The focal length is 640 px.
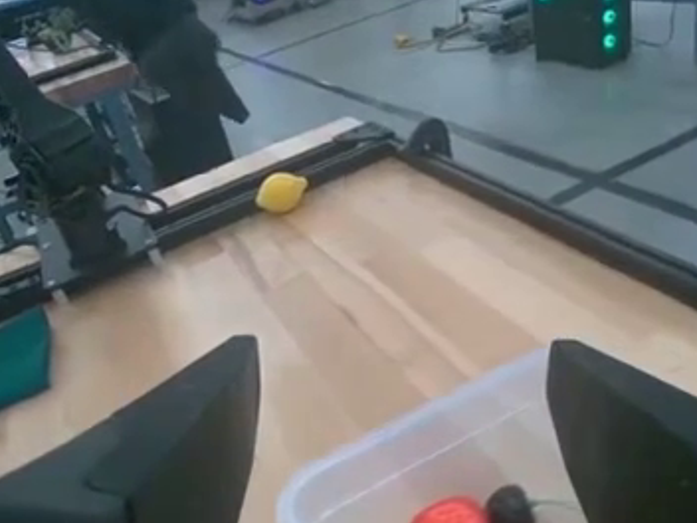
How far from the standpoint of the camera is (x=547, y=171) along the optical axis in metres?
2.572

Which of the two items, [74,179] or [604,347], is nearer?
[604,347]

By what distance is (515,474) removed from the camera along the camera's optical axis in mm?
365

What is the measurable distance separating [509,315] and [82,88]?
1.594m

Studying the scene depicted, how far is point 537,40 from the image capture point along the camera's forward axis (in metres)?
3.603

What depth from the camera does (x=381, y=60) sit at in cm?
445.0

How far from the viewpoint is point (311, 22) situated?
542.2 cm

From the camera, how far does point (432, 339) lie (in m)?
0.493

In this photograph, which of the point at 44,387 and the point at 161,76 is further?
the point at 44,387

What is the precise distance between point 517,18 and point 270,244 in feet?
12.350

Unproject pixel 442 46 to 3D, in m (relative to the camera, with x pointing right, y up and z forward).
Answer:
(0.637, 1.454, 4.365)

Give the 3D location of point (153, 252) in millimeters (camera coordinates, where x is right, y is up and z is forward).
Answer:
(-216, 10, 707)

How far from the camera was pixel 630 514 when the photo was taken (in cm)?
8.1

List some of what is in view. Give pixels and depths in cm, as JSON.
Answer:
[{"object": "dark berry", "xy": [511, 508], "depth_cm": 33.5}, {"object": "tub", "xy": [375, 500], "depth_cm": 31.1}]

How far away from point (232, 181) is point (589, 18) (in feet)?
9.993

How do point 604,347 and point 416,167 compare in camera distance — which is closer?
point 604,347

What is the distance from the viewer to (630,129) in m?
2.704

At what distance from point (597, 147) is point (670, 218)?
636 mm
